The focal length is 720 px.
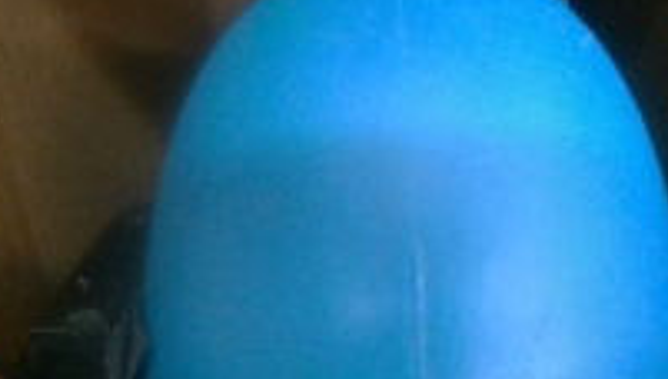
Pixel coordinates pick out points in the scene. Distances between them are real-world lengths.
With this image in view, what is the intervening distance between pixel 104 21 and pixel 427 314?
0.284 ft

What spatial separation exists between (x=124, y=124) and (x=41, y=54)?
0.103 feet

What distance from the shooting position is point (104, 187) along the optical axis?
0.097m

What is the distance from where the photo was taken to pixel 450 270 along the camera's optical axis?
0.068 metres

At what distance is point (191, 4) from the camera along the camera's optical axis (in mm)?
195

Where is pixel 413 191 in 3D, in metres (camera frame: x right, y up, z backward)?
(0.008, 0.000, -0.070)

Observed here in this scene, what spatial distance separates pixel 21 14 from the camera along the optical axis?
0.305 feet

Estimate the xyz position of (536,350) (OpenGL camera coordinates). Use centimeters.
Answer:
(1.9, -1.5, -6.7)

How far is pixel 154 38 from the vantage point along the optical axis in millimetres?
158

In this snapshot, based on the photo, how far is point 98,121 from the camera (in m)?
0.118

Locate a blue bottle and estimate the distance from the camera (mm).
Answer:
(410, 254), 68 mm

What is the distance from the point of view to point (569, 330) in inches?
2.70

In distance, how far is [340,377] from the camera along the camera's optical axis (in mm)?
67

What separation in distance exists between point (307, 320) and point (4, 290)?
2.9 cm
